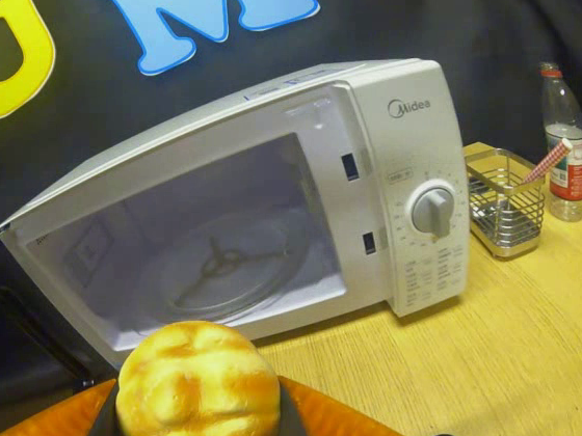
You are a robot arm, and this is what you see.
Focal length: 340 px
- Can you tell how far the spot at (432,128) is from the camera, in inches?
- 8.5 in.
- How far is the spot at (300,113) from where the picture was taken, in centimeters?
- 21.6 cm.
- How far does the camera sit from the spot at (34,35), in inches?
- 16.9 in.
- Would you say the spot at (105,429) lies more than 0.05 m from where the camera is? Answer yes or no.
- Yes.
